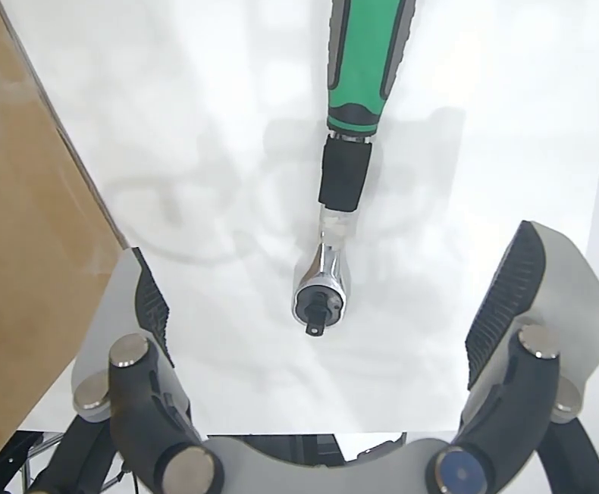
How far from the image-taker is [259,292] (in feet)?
0.77

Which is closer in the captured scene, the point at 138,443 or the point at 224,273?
the point at 138,443

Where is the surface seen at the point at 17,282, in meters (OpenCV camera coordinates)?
(-0.119, 0.016, 0.169)

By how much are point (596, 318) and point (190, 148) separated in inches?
6.97

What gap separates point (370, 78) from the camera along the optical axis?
127 millimetres

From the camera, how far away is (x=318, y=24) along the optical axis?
0.471ft

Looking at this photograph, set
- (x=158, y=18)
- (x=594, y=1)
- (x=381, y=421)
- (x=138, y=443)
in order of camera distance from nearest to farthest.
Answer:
(x=138, y=443)
(x=594, y=1)
(x=158, y=18)
(x=381, y=421)

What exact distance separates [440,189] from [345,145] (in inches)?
2.30

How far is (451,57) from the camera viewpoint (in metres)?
0.14

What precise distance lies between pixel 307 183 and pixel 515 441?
14.5 centimetres

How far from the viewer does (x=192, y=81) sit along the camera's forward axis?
168mm

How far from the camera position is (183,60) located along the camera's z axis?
163 millimetres

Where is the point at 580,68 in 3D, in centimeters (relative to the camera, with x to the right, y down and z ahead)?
(11.6, -7.3, 13.1)

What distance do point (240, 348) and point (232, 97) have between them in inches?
6.77

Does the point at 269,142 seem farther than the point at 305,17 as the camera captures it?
Yes

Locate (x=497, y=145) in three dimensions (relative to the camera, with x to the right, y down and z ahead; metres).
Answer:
(0.091, -0.044, 0.156)

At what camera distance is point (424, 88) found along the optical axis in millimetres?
149

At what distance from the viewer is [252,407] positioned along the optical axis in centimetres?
30.8

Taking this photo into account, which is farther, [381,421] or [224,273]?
[381,421]

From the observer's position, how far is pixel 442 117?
15.5 cm

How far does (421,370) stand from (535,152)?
16.2 cm

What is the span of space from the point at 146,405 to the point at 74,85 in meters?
0.17

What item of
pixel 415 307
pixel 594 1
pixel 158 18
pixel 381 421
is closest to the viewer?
pixel 594 1
